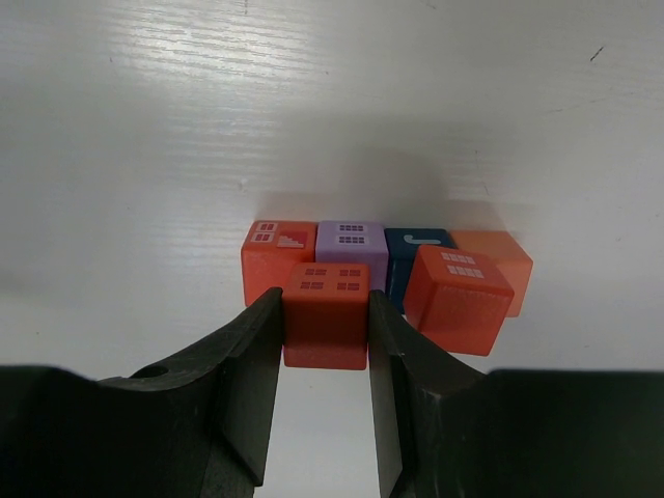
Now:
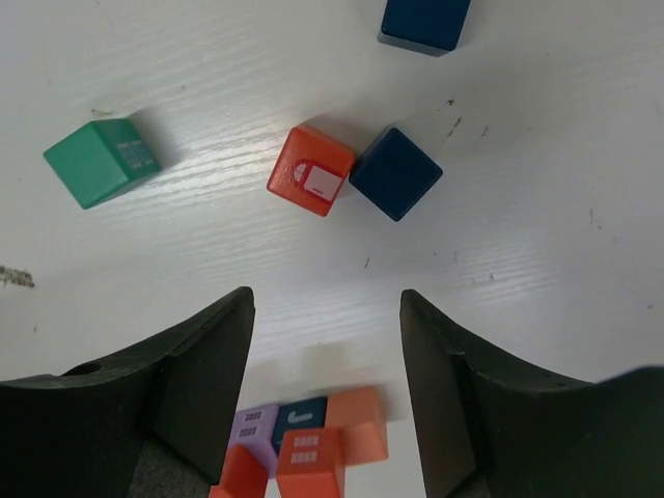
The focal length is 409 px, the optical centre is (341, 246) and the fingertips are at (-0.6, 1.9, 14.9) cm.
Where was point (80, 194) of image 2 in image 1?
out of view
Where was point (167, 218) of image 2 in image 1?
out of view
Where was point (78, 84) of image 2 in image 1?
out of view
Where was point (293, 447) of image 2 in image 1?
[444, 260]
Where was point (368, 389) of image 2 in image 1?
[502, 234]
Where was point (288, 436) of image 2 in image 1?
[429, 250]
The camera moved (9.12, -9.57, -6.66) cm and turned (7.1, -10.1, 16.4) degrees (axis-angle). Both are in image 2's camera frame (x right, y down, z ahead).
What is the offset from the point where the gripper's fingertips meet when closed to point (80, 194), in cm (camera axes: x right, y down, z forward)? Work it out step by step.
Same point in image 1: out of view, so can't triangulate
Estimated depth ~ 18.0 cm
Right of the camera ~ -11.7 cm
Down from the camera ~ -2.3 cm
Offset = (right, down, depth) - fingertips = (-11.7, -2.3, 18.0) - (-0.6, 1.9, 14.9) = (-11.1, -4.2, 3.1) cm
Would closing now pinch that exact spot? no
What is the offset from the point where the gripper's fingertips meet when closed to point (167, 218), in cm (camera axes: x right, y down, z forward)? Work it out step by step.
Same point in image 1: out of view, so can't triangulate
Estimated depth ~ 21.4 cm
Right of the camera = (x - centre x) * depth / focal length = (167 - 341) * 21.4 / 409 = -9.1 cm
Down from the camera = (y - centre y) * depth / focal length = (218 - 246) * 21.4 / 409 = -1.5 cm
Offset = (right, down, depth) - fingertips = (-9.1, -1.5, 21.4) - (-0.6, 1.9, 14.9) = (-8.5, -3.4, 6.5) cm
Would closing now pinch that exact spot? no
